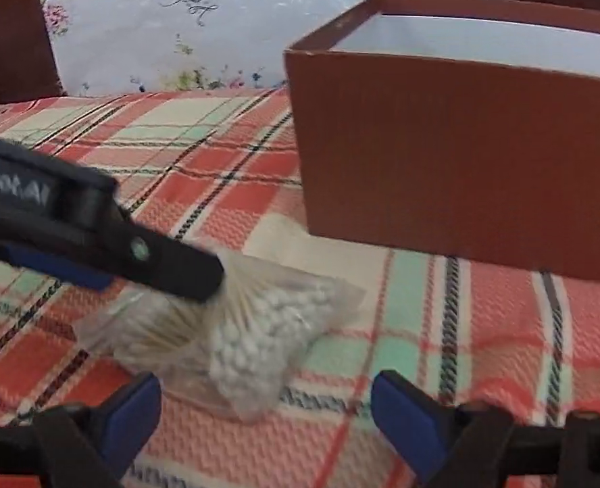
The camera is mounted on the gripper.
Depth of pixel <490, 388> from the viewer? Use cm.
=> Approximately 17.4 cm.
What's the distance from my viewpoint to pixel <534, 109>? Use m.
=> Approximately 0.192 m.
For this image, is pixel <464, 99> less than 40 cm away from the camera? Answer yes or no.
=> Yes.
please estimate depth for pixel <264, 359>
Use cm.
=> Approximately 17.5 cm.
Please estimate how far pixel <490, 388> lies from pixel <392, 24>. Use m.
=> Approximately 0.292 m.
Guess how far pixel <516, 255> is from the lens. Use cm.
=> Approximately 24.1 cm.
